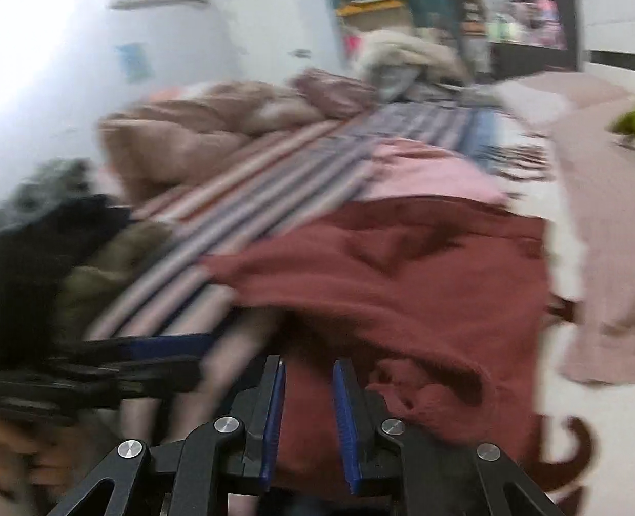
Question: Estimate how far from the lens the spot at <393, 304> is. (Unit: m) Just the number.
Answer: 0.227

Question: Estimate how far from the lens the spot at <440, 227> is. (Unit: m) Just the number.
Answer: 0.286

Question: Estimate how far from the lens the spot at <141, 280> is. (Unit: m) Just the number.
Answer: 0.403

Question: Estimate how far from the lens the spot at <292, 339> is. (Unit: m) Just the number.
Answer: 0.254

